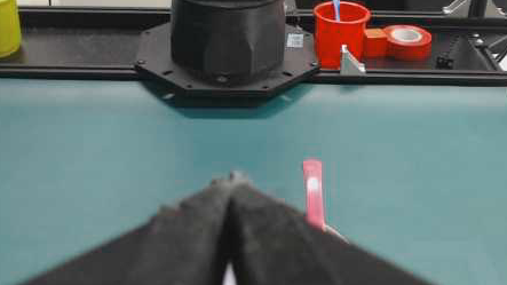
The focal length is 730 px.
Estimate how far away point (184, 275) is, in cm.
7.8
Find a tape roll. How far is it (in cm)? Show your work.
Pixel: (409, 41)
Edges: (388, 42), (430, 42)
Size in pixels = 430 - 388 = 42 px
Physical size ≈ 4.9 cm
Depth = focal length · physical size / size in pixels = 730 · 4.9 / 42 = 85.2 cm
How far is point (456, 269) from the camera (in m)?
0.554
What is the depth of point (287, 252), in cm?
8.3
